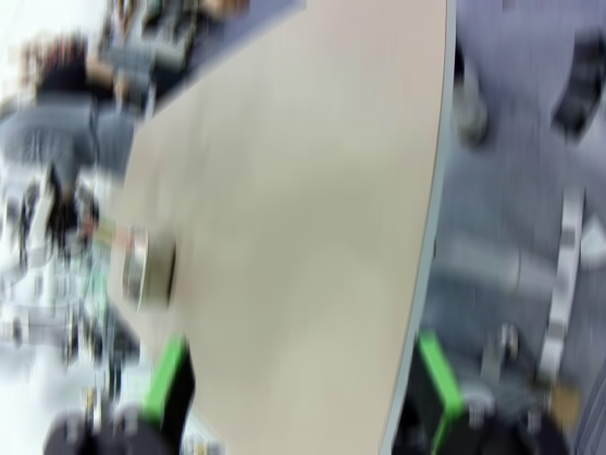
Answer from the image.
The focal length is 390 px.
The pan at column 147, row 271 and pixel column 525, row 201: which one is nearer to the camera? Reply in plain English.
the pan at column 147, row 271
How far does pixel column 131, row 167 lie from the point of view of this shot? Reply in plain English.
Roughly 1.159 m.
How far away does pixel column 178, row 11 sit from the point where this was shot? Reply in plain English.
It's roughly 3.397 m from the lens.
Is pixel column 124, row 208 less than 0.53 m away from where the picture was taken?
No
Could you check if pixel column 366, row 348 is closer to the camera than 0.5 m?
Yes
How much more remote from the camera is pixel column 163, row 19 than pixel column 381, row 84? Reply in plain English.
Pixel column 163, row 19 is farther by 3.048 m.
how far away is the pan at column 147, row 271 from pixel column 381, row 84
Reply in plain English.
Just about 0.495 m.
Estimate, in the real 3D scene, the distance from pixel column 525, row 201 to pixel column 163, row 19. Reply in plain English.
Estimated: 3.697 m.
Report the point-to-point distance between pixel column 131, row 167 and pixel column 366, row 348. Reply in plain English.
I'd say 1.079 m.
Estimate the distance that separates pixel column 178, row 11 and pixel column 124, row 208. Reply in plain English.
Looks like 3.158 m.
